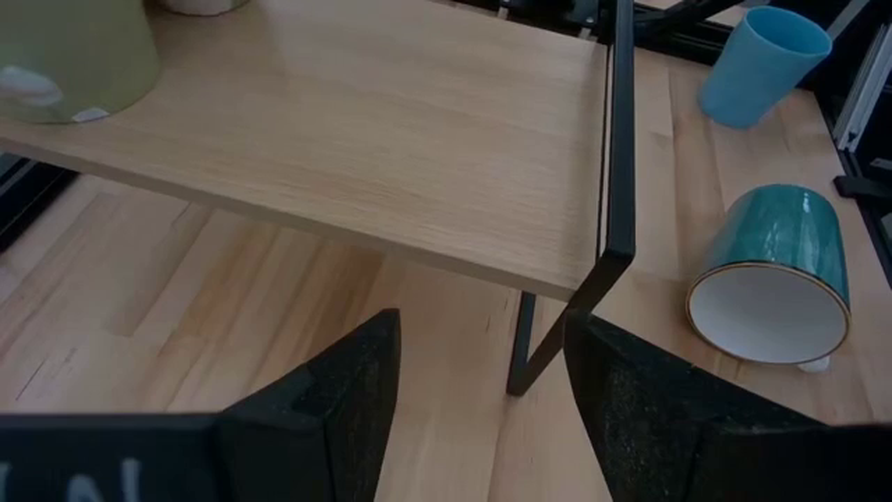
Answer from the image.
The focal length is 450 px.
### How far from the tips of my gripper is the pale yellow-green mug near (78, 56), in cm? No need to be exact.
around 21 cm

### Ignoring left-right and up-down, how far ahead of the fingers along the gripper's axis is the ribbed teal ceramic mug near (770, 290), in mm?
around 184 mm

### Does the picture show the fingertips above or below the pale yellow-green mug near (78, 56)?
below

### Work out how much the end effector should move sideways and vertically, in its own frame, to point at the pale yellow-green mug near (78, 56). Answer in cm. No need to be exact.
left 17 cm / up 7 cm

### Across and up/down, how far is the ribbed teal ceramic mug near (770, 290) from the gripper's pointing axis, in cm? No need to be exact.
right 21 cm / down 7 cm

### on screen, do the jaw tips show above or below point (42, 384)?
above

